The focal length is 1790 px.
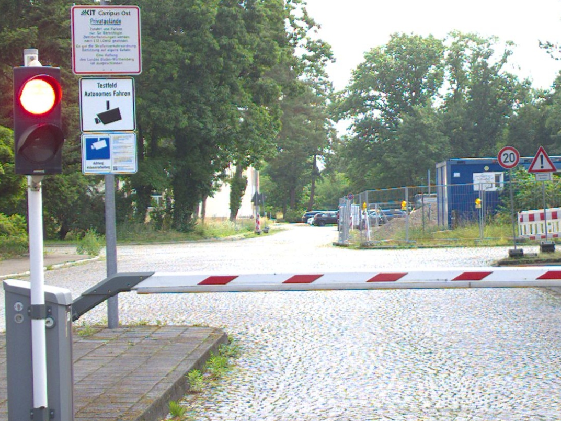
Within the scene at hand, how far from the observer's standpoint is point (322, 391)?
47.9ft

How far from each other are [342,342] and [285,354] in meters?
1.68

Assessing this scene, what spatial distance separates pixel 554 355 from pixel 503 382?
3.26m

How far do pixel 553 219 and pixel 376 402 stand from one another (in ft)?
147

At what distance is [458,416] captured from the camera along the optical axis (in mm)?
12651

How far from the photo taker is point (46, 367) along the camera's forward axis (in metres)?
10.2

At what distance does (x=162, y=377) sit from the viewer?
14169 mm

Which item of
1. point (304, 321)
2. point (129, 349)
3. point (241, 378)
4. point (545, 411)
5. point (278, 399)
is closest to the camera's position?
point (545, 411)

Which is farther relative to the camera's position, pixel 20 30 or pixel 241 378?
pixel 20 30

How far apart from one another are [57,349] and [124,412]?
1681 mm

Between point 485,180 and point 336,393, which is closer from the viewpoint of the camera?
point 336,393

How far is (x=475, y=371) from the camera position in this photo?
1644 cm

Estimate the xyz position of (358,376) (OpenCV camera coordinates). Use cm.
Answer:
(70, 147, 1589)

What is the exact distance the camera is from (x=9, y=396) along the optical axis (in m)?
12.7

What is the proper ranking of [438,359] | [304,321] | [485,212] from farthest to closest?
1. [485,212]
2. [304,321]
3. [438,359]

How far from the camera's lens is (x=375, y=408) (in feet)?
43.2

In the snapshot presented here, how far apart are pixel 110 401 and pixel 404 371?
468cm

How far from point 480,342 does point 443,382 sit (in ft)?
15.7

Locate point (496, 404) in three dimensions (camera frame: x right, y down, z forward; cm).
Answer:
(162, 144, 1333)

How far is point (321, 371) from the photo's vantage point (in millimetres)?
16380

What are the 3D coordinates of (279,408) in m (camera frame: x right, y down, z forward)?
(0.00, 1.47, 13.42)

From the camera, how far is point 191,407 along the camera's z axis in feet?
41.6

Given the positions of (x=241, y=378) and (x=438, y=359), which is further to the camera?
(x=438, y=359)
